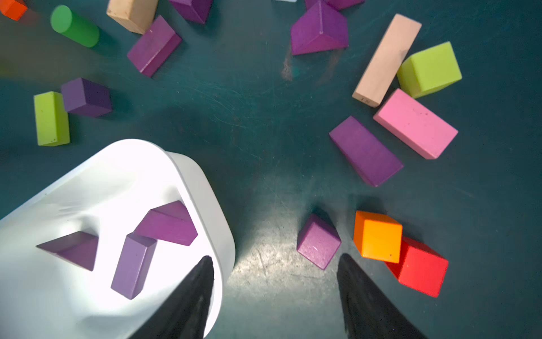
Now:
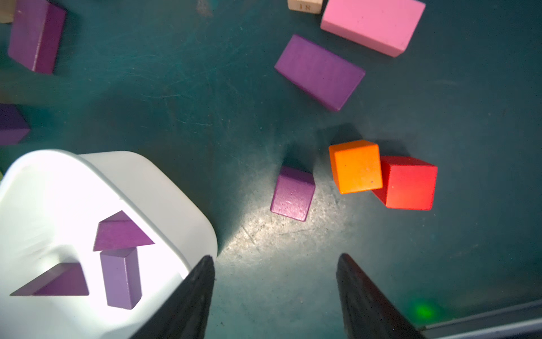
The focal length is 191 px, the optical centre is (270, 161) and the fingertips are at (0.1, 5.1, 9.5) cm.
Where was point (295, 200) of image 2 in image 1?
[321, 248]
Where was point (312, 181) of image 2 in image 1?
[337, 235]
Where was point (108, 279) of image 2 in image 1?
[122, 262]
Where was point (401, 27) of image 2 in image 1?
[437, 141]
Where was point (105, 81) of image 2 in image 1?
[189, 97]
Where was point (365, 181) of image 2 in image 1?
[385, 253]
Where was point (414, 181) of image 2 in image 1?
[427, 267]
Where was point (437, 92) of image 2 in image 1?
[456, 197]
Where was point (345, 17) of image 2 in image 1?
[395, 119]
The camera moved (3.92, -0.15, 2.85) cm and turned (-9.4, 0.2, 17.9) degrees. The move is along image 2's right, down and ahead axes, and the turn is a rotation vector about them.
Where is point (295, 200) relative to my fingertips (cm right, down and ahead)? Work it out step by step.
In image 1: (321, 248)
Lens distortion: small
Without the rotation = (321, 248) rotated by (9.4, -0.2, -17.9) degrees = (336, 195)
Shift in x = 336 - 295 = 41 px
Pixels from centre = 336 - 270 = 66 px
Depth = (focal length * move right - pixels from centre * move ahead) / shift = (191 * 3.92 - 66 * 2.85) / 41 = (748.72 - 188.1) / 41 = 560.62 / 41 = 13.7 cm
Right of the camera ~ 1.8 cm
Down from the camera ~ 2.6 cm
From the fingertips = (right, down, depth) - fingertips = (1.8, 2.6, 13.7) - (0.1, 5.1, 9.5) = (1.7, -2.5, 4.2) cm
Between the fingers? no
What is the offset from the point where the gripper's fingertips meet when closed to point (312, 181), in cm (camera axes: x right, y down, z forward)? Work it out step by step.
In image 1: (337, 235)
Lens distortion: small
Without the rotation = (337, 235) rotated by (9.4, -0.2, -17.9) degrees = (348, 179)
Shift in x = 348 - 312 = 36 px
Pixels from centre = 348 - 270 = 78 px
Depth = (focal length * move right - pixels from centre * move ahead) / shift = (191 * 3.92 - 78 * 2.85) / 36 = (748.72 - 222.3) / 36 = 526.42 / 36 = 14.6 cm
Right of the camera = (x - centre x) * depth / focal length = (312 - 270) * 14.6 / 191 = 3.2 cm
Down from the camera = (y - centre y) * depth / focal length = (181 - 161) * 14.6 / 191 = 1.5 cm
From the fingertips = (right, down, depth) - fingertips = (3.2, 1.5, 14.6) - (0.1, 5.1, 9.5) = (3.1, -3.6, 5.1) cm
Between the fingers? no
